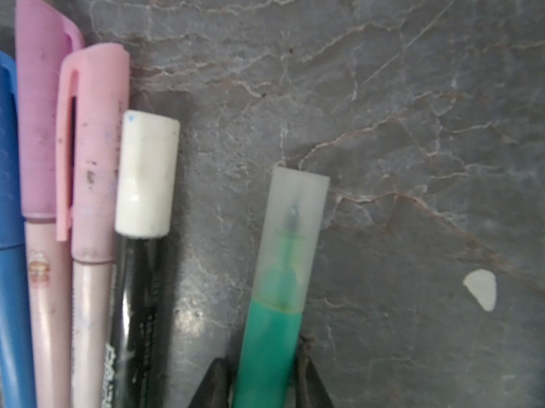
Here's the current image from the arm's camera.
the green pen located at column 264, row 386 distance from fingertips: 11 mm
